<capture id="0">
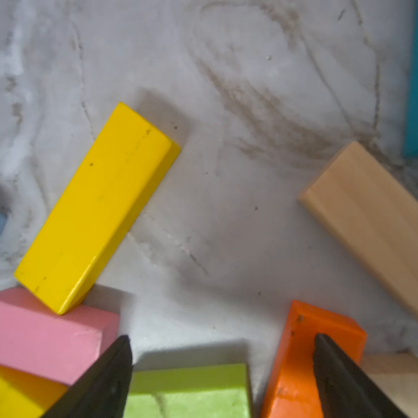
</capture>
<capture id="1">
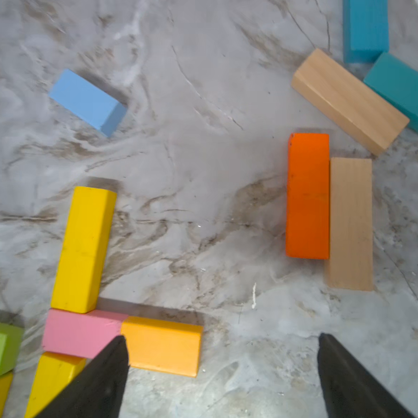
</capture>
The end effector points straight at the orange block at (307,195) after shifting 61 mm to the right and 18 mm up.
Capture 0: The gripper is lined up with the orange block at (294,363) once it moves 28 mm to the right and 9 mm down.
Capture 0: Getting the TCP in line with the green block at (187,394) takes 17 mm to the left and 26 mm down.
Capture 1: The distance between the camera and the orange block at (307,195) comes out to 179 mm.
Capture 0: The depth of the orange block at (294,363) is 99 mm.
